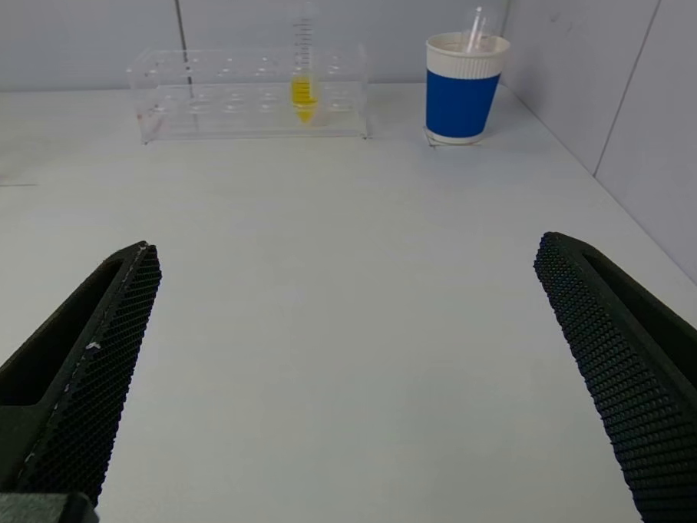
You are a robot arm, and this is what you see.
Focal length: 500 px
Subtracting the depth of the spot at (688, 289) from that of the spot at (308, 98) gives 164 millimeters.
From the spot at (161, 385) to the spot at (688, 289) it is 338 millimeters.
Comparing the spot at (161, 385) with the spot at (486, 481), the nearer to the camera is the spot at (486, 481).
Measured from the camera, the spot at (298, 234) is 382 millimeters away.
